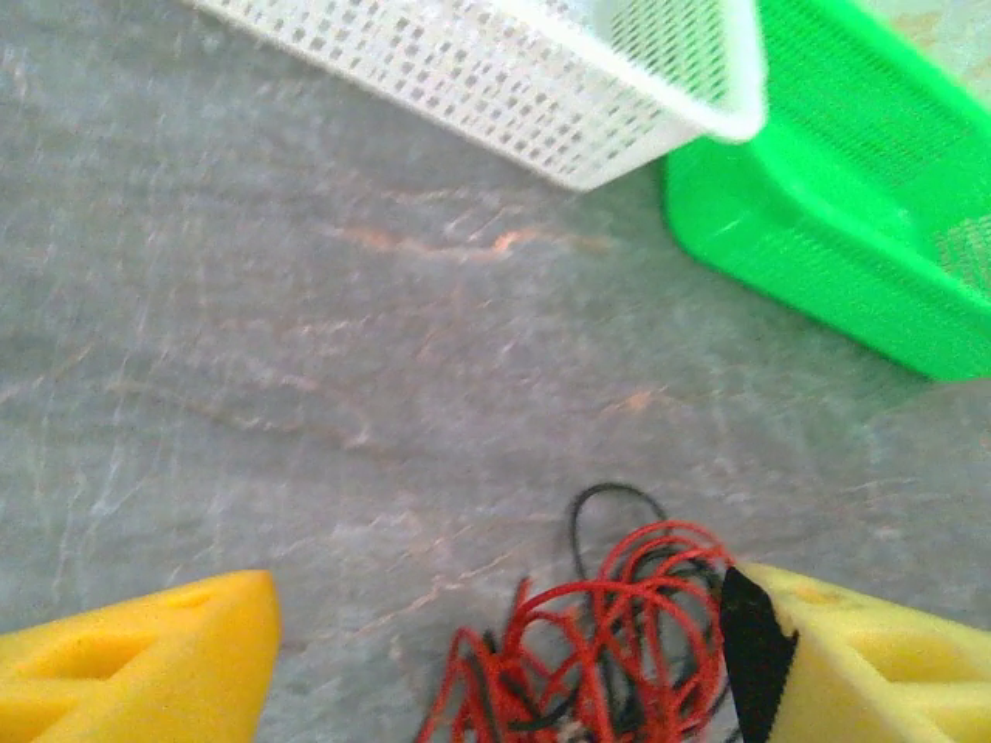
In an unaltered print of this photo, which half, right or left, should you tell a friend to check for the part of the green basket seen at (810, 225)?
Right
Suppose a robot drags the green basket seen at (810, 225) a little to the left. Relative to the image, is that away from the centre or toward the centre?
Toward the centre
